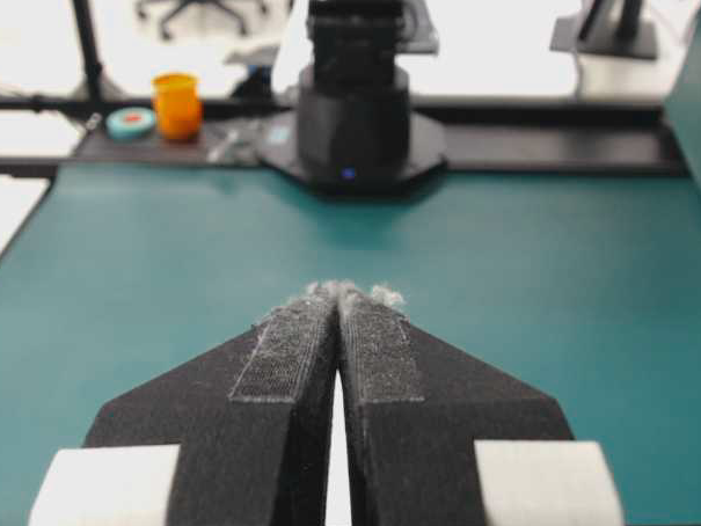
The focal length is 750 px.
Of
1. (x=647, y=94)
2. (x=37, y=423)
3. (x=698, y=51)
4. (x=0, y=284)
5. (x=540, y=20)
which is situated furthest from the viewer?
(x=540, y=20)

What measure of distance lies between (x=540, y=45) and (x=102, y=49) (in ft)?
2.229

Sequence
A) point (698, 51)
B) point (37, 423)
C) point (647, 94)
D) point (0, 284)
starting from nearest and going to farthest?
point (37, 423) < point (0, 284) < point (698, 51) < point (647, 94)

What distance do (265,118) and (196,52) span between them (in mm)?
263

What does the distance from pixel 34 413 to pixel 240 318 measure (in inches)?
6.80

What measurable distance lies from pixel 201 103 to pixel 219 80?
87 mm

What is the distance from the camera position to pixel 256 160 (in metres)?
0.872

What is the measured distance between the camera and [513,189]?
0.823 meters

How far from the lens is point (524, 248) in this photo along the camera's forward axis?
71.7 centimetres

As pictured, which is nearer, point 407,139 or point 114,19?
point 407,139

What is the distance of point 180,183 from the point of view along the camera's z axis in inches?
32.72

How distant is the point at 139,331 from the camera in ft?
1.968

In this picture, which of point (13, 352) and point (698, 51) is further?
point (698, 51)

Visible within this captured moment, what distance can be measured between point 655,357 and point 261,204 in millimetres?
414

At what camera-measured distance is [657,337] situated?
599mm

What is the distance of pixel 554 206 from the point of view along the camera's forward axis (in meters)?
0.789

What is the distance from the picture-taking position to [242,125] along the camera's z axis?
0.961 metres

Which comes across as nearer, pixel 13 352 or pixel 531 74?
pixel 13 352

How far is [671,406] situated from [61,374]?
44.1cm

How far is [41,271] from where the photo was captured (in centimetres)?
67.8

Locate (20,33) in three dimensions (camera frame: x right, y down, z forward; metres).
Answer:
(-0.521, -0.363, 1.194)

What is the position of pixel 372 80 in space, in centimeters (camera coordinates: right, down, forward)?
(2.2, -18.3, 75.8)

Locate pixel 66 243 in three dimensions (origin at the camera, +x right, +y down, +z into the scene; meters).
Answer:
(-0.271, -0.018, 0.719)
